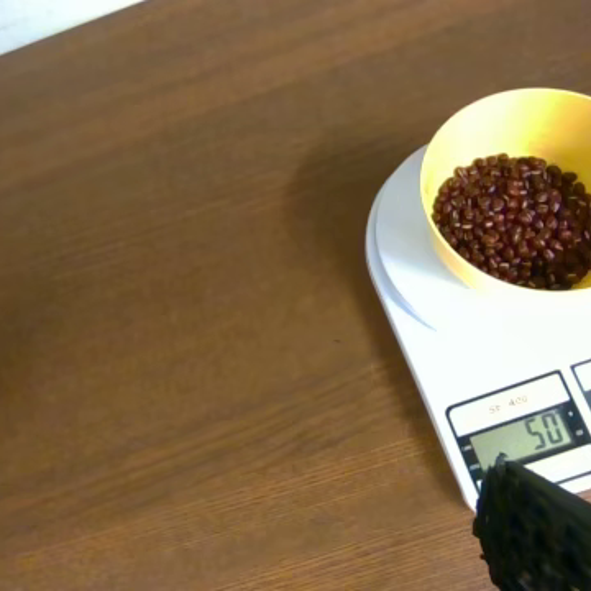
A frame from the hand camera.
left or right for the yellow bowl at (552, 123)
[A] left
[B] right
[B]

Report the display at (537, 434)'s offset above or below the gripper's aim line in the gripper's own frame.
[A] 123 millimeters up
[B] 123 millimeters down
[B]

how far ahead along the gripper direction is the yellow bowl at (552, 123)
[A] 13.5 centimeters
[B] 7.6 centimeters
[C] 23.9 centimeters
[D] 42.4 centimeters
[C]

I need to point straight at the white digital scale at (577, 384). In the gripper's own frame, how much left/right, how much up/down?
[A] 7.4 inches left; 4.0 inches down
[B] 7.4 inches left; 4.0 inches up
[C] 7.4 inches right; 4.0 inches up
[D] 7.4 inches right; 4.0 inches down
[D]

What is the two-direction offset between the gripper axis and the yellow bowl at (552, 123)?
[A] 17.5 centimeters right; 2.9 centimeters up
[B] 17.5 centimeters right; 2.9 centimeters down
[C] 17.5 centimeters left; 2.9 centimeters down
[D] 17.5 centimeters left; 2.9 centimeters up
[A]

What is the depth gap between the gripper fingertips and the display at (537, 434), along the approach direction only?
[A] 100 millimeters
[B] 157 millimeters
[B]

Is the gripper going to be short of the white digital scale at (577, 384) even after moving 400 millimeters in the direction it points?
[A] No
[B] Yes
[A]

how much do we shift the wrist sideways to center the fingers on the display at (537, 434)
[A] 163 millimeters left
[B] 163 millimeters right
[B]

